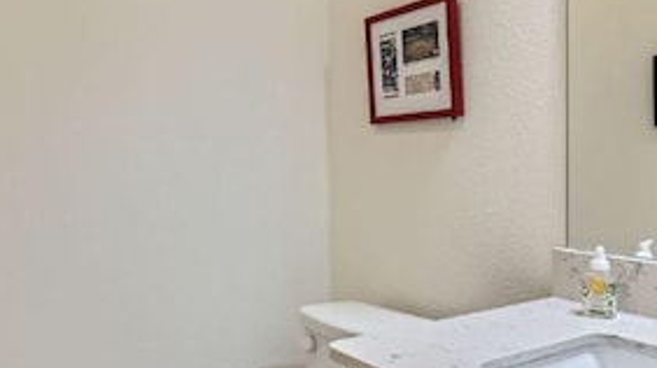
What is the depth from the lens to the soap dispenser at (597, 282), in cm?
106.7
